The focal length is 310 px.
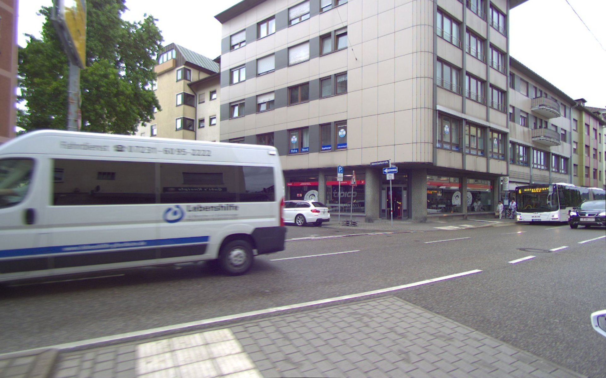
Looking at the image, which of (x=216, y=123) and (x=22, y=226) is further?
(x=216, y=123)

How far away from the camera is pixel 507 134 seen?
28671 mm

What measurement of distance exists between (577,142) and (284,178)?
53127 millimetres

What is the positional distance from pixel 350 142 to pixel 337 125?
221cm

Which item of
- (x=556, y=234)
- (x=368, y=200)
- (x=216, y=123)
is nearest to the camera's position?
(x=556, y=234)

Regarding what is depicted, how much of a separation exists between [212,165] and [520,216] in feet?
78.3

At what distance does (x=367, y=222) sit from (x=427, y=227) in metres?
3.28

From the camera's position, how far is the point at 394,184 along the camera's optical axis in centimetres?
2441

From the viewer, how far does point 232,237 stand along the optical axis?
576 cm

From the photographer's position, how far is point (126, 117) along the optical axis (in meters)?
20.6

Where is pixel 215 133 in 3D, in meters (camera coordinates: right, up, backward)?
(-9.82, 6.14, -34.04)

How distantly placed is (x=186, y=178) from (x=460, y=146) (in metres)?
20.2

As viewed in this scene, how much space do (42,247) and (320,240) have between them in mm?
7633

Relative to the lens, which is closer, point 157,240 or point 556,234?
point 157,240

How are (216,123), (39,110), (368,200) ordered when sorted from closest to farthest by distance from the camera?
(368,200), (39,110), (216,123)

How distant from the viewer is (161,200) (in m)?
5.22

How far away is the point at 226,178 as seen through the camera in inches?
229

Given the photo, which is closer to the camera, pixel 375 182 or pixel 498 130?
pixel 375 182

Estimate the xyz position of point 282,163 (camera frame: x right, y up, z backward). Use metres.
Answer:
(-0.47, 0.55, -6.39)

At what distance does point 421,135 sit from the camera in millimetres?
18450

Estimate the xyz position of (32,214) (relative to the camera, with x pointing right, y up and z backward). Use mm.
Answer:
(-3859, -312, -4406)

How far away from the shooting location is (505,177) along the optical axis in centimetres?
2692

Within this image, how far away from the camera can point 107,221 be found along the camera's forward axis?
482cm
